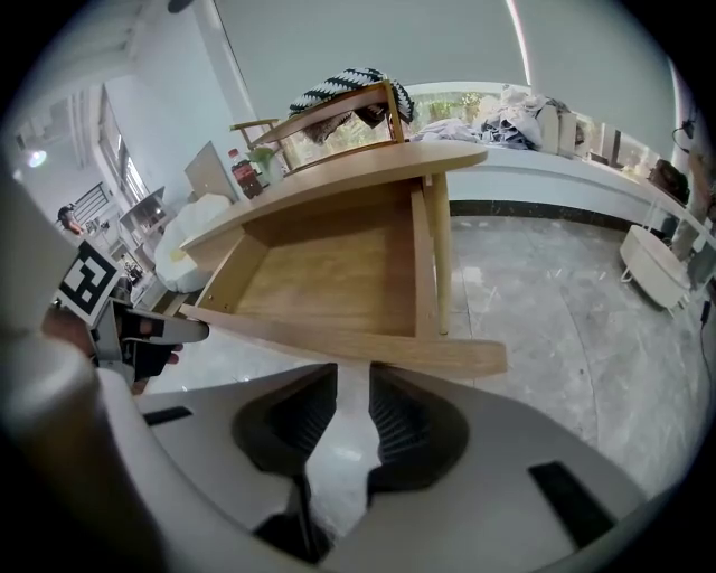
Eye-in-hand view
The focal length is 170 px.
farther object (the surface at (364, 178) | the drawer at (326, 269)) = drawer at (326, 269)
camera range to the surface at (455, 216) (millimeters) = 898
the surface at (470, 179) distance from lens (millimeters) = 718
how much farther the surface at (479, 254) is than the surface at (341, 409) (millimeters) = 243
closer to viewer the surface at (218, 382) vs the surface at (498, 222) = surface at (218, 382)
